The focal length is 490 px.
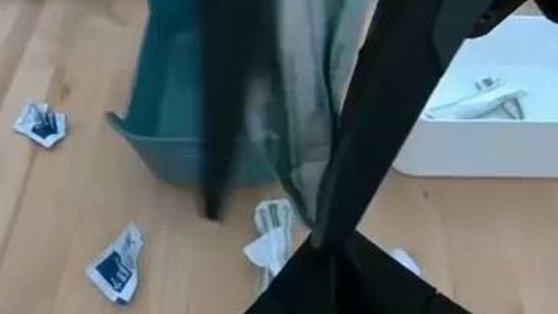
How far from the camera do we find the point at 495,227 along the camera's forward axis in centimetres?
36.9

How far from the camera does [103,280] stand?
1.121 feet

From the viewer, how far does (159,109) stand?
43.2 centimetres

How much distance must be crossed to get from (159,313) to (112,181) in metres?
0.119

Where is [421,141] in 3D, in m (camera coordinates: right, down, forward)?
(0.104, -0.012, 0.357)

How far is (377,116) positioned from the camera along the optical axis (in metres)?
0.089

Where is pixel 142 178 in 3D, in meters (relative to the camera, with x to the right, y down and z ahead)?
(-0.111, 0.018, 0.396)

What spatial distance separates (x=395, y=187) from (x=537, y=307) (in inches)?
5.12

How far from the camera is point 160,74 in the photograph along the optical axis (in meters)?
0.442

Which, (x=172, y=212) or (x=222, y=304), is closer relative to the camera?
(x=222, y=304)

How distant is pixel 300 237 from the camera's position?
36.4 cm

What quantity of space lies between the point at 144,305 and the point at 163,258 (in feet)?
0.118

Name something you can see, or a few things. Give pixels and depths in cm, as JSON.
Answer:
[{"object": "white bin", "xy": [530, 104], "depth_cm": 43.4}]

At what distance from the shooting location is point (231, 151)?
0.086 meters

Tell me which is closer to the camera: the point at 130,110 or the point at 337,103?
the point at 337,103

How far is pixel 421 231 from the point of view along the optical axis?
36.8cm

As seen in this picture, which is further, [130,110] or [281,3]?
[130,110]
